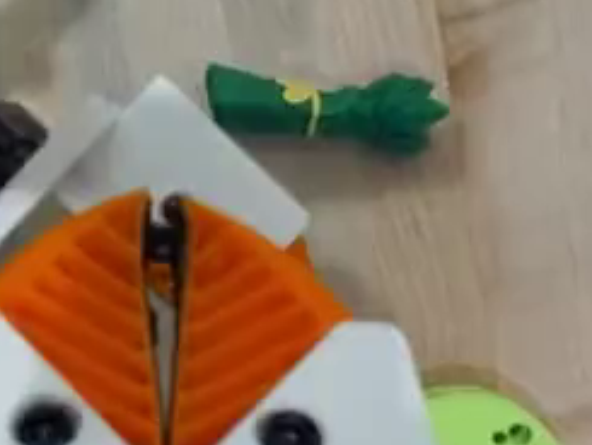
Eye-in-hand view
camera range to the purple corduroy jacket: purple corduroy jacket not found
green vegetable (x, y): x=320, y=105
